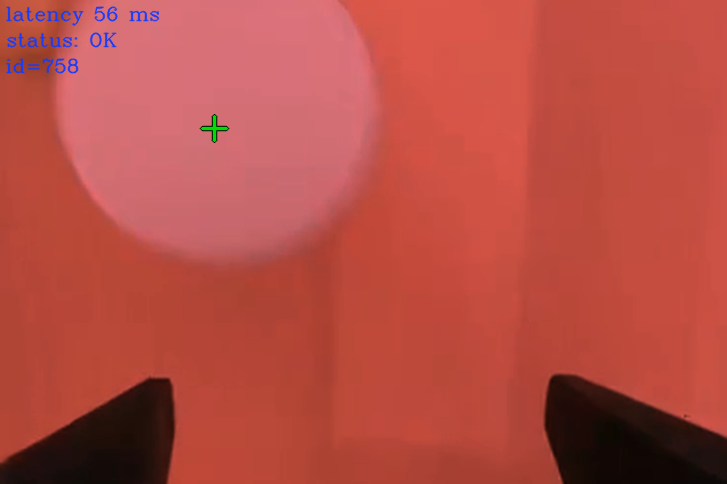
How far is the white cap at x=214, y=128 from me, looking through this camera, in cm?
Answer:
8.9 cm
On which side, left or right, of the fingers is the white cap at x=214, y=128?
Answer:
left
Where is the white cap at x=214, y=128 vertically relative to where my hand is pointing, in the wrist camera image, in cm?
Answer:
up by 4.6 cm
